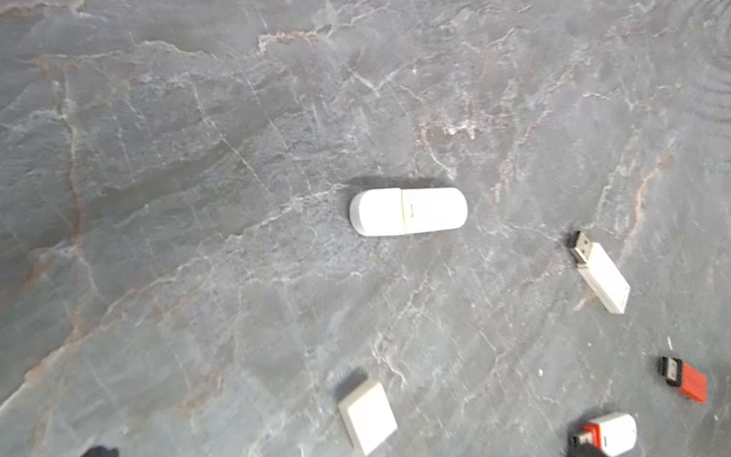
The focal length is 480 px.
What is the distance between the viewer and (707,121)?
1.356 feet

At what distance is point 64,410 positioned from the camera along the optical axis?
0.12 meters

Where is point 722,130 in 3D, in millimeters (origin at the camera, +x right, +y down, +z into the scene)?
(310, -81, 431)

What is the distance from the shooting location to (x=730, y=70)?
45.8cm

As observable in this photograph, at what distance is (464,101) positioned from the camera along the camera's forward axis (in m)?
0.23

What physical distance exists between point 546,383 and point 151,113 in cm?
21.8

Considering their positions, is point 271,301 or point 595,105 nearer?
point 271,301

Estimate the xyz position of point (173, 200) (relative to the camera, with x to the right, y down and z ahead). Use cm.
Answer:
(-6.0, -0.8, 14.4)

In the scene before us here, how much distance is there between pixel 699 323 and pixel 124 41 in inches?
15.96

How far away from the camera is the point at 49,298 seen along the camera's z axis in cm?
12.4

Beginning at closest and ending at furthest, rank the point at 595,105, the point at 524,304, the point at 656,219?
the point at 524,304, the point at 595,105, the point at 656,219

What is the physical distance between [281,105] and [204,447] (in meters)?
0.11

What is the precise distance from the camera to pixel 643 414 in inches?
12.15

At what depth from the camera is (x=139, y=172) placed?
138 millimetres

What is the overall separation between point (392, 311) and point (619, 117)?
8.85 inches

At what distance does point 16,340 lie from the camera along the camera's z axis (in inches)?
4.68

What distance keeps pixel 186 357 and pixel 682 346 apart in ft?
1.12

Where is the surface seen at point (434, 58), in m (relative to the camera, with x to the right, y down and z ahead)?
(0.031, -0.074, 0.219)

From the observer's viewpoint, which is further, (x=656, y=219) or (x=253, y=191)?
(x=656, y=219)

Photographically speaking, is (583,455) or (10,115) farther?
(10,115)

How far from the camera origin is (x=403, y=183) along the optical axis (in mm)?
202

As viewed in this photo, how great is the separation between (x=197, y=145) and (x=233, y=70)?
0.03 metres

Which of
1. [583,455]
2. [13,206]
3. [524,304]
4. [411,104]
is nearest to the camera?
[583,455]
